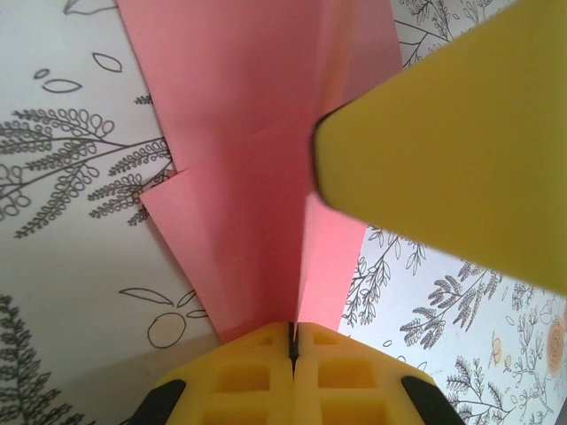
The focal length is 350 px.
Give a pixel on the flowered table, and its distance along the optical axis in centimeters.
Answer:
[62,266], 6.5 centimeters

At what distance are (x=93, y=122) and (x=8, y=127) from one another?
0.045ft

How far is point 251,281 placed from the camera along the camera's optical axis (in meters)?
0.09

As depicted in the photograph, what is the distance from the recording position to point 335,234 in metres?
0.11

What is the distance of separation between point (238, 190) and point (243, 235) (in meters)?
0.01

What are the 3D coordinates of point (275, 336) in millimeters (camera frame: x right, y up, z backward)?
(-2, -29, -81)

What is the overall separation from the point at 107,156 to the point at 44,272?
25 millimetres

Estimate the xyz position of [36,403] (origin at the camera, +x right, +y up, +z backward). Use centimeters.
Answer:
(-4.6, -3.5, -6.3)

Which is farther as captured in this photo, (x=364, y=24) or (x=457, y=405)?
(x=457, y=405)

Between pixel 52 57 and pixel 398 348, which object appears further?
pixel 398 348

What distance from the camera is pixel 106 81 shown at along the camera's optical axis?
0.07 metres

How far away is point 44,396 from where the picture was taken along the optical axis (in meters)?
0.06

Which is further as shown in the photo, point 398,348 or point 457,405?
point 457,405

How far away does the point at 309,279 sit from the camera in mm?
104

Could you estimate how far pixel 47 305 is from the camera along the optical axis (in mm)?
64

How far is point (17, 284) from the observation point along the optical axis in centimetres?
6.1

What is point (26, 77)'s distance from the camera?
0.203 feet

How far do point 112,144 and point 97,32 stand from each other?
0.02 meters
